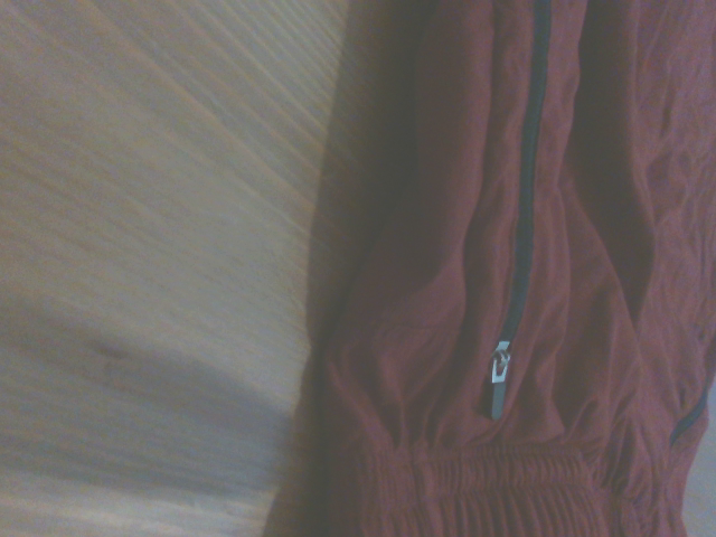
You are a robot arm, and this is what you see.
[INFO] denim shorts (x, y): no denim shorts in this image
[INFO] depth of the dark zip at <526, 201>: 7 inches
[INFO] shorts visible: yes
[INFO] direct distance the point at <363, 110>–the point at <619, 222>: 5 inches
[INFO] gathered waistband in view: yes
